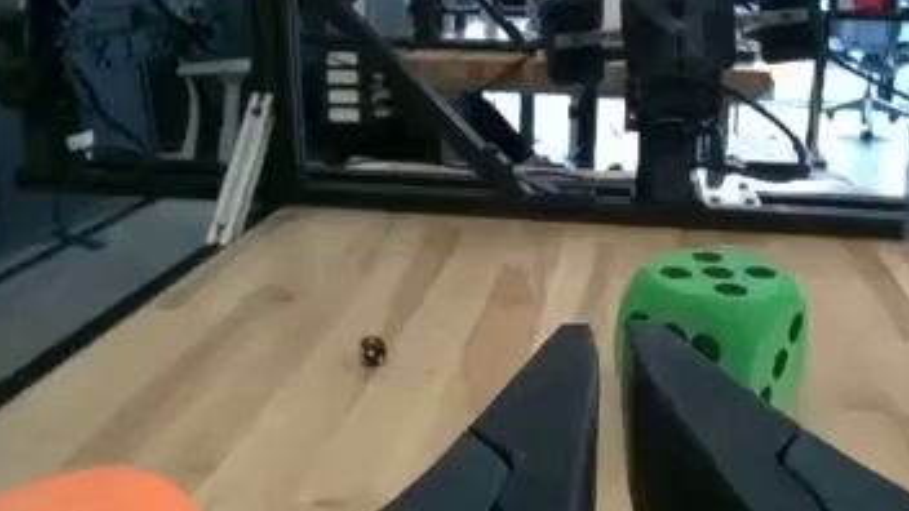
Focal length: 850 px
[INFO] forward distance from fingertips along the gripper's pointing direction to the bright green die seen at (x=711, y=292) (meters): 0.286
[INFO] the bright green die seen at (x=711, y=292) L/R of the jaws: right
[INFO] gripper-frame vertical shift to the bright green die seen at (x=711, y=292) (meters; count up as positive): -0.123
